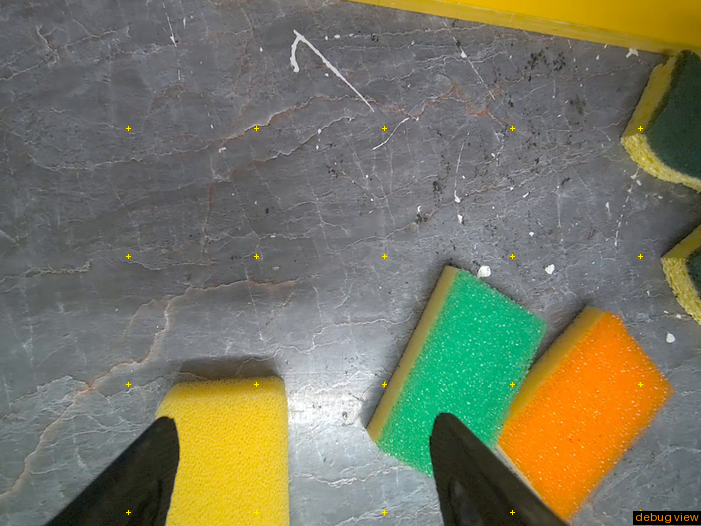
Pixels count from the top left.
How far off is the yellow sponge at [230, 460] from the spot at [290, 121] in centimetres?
18.9 cm

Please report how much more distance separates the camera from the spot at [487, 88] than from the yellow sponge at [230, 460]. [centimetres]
7.1 cm

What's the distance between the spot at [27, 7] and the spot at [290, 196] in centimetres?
18.4 cm

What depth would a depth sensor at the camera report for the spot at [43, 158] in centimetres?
16.4 cm

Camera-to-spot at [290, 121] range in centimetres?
20.3 cm

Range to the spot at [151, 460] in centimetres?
7.6 cm

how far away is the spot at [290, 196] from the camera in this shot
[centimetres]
20.3 cm

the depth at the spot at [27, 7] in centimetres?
16.1 cm

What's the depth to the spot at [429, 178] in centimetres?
22.9 cm

